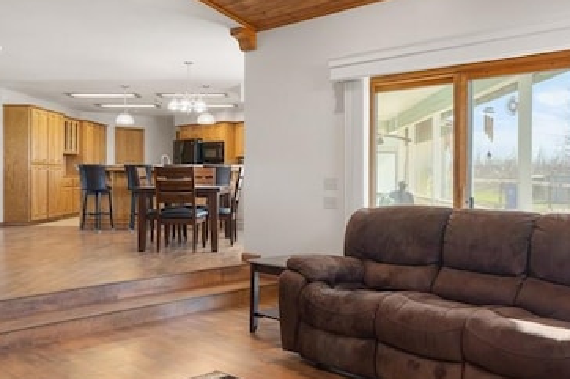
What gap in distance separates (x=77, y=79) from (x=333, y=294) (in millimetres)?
6809

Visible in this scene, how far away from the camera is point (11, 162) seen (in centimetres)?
951

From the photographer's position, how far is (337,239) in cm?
490

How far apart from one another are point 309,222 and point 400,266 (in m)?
1.62

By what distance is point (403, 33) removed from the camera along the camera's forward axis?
14.3ft

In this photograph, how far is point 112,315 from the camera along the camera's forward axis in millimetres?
4299

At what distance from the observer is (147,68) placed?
7.80 m

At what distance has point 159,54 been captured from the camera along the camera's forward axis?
22.7ft

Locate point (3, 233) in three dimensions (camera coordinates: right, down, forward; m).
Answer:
(-4.14, 0.65, 8.30)

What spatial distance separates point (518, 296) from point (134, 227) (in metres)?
6.50

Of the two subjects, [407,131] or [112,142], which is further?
[112,142]

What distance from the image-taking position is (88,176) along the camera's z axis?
8.25 meters

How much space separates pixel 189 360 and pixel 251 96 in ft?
9.62

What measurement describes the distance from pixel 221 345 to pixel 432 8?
2.94 metres

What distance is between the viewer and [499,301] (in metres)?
3.09

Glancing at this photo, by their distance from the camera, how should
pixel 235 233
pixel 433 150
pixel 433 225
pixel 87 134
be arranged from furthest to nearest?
pixel 87 134, pixel 235 233, pixel 433 150, pixel 433 225

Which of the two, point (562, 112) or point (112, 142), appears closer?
point (562, 112)

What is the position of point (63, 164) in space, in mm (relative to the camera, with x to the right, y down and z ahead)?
(-4345, -498, 11022)

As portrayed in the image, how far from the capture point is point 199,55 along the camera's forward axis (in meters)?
6.95

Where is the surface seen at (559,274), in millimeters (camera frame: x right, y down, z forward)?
(1485, 459, 2959)

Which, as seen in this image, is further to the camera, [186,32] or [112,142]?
[112,142]

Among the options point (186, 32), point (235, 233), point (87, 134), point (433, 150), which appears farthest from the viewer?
point (87, 134)

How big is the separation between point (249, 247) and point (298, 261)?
2136 millimetres
